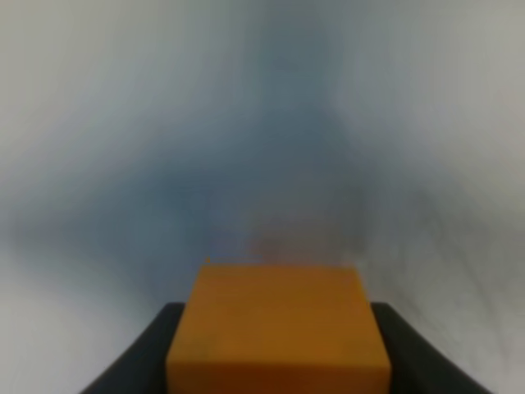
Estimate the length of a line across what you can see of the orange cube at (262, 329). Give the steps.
Actual size ≈ 4.1 cm
Endpoints: (177, 329), (377, 329)
Apparent size = 377 − 177 = 200 px
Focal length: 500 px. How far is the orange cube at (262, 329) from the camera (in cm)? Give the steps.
Distance = focal length × actual size / apparent size = 500 × 4.1 / 200 = 10.2 cm
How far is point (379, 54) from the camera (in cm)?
12.4
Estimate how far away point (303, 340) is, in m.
0.098
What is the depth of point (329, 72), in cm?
12.6
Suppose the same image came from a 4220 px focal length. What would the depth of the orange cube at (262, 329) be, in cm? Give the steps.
Distance = focal length × actual size / apparent size = 4220 × 4.1 / 200 = 86.5 cm
